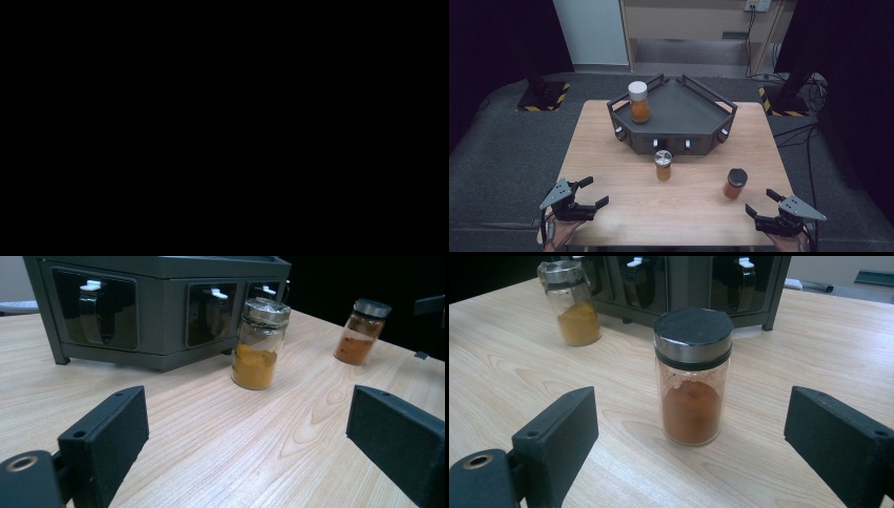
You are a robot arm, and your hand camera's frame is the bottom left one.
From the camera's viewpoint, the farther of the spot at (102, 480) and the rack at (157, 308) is the rack at (157, 308).
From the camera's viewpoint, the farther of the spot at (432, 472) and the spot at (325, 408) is the spot at (325, 408).
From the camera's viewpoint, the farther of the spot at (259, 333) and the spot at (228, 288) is the spot at (228, 288).
